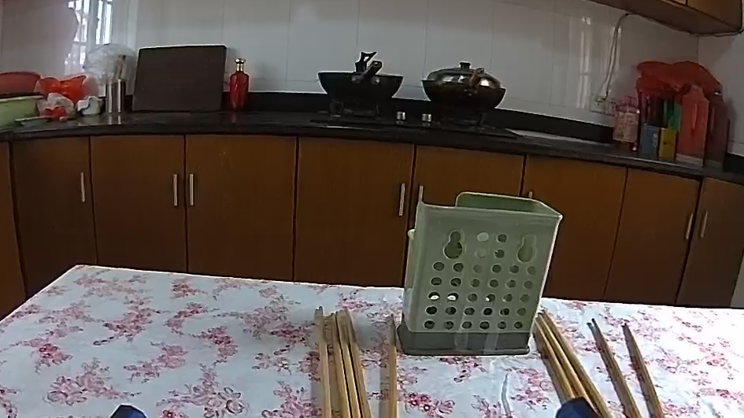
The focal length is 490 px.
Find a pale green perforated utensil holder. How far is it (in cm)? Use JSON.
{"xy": [479, 275], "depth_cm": 41.6}
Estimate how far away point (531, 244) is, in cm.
40.8
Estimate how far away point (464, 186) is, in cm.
153.8
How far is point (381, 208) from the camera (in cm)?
156.3
